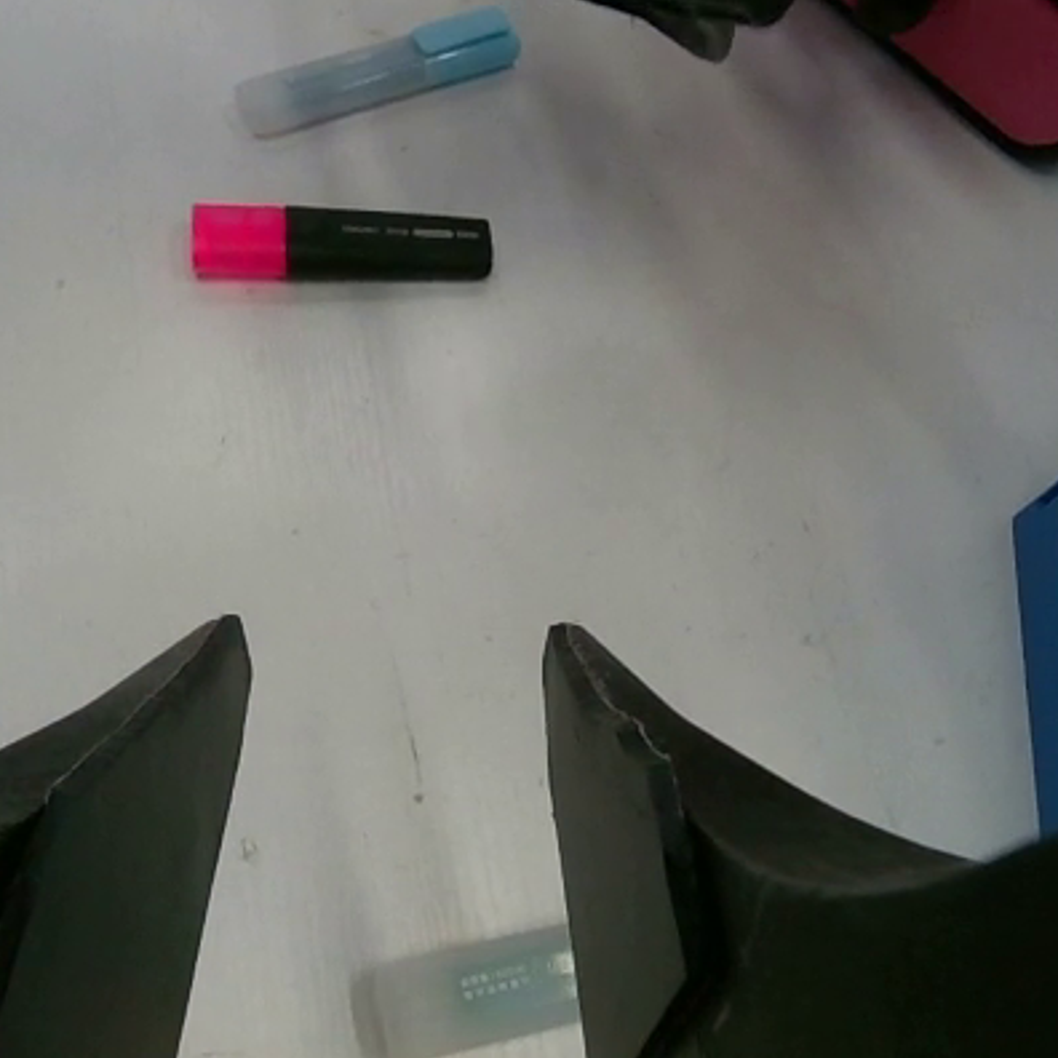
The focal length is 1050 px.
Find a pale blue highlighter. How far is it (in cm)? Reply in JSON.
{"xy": [444, 52], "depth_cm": 41.0}
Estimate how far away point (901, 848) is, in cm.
7.5
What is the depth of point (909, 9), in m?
0.418
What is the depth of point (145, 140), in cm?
39.3
